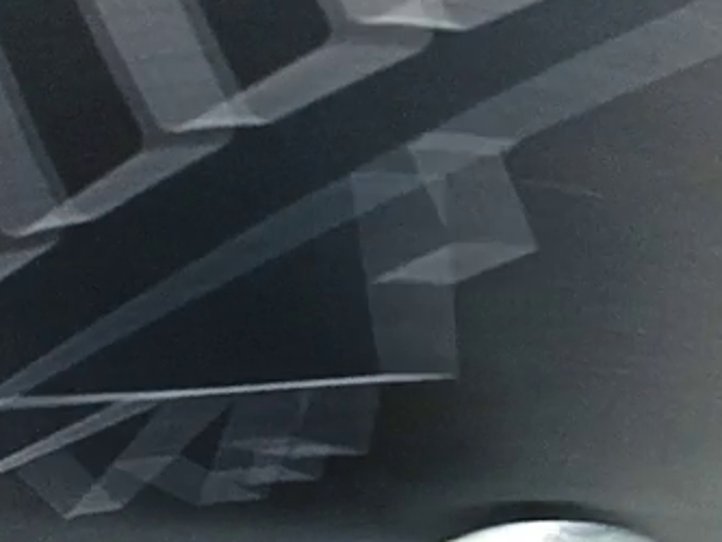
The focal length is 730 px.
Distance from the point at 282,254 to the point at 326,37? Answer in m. Around 0.037 metres
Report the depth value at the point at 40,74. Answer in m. Around 0.118 metres
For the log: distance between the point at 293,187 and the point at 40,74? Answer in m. Around 0.051 metres
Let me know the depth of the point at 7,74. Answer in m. Around 0.118 metres
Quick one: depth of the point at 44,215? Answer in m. Around 0.122 metres
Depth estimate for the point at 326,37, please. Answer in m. Around 0.116 metres
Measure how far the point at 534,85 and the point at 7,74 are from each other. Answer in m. Around 0.092 metres
